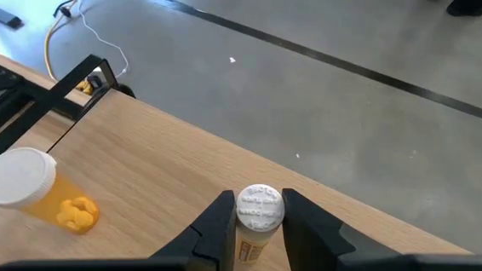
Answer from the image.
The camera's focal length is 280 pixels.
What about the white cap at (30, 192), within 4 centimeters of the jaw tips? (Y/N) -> N.
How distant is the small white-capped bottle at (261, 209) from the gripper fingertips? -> 1.4 centimeters.
